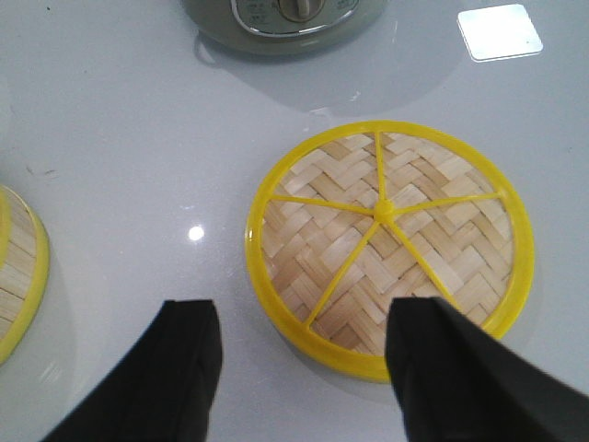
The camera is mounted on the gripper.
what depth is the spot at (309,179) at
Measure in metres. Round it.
0.38
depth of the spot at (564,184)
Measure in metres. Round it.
0.38
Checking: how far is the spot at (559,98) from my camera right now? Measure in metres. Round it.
0.43
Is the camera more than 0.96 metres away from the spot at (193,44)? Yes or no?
No
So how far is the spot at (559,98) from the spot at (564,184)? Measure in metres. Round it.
0.10
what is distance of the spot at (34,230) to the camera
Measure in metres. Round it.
0.39
